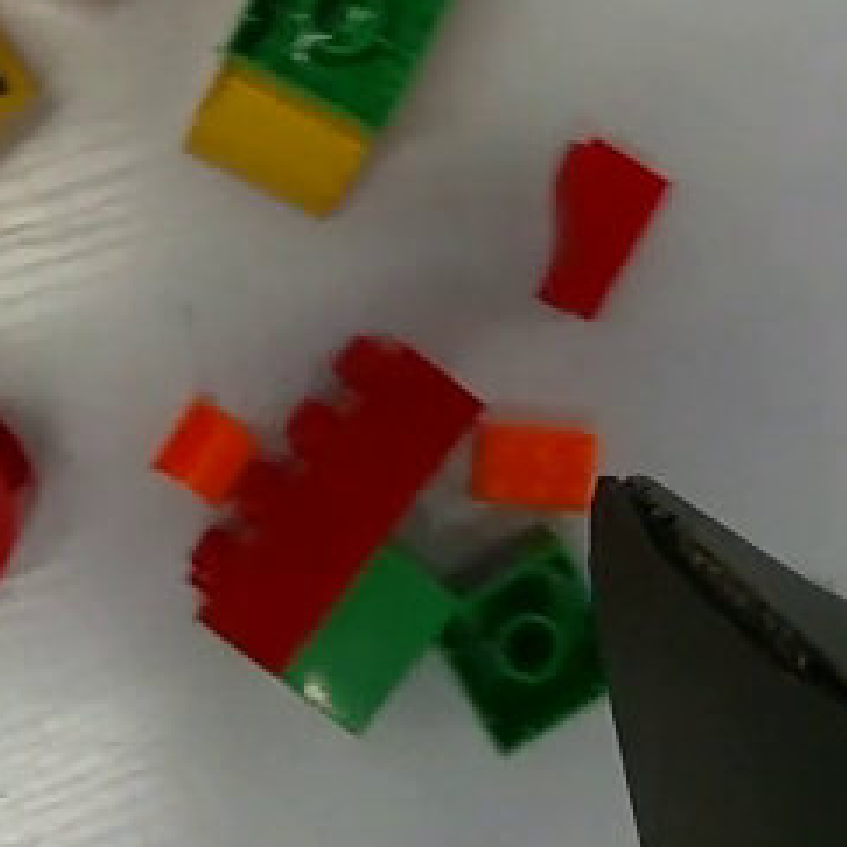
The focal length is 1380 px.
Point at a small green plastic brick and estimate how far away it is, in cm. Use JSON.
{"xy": [526, 635], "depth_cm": 27.0}
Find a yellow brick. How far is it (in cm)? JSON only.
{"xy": [253, 131], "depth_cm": 25.6}
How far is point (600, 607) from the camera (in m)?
0.146
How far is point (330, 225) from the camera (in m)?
0.278
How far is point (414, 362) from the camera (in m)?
0.251
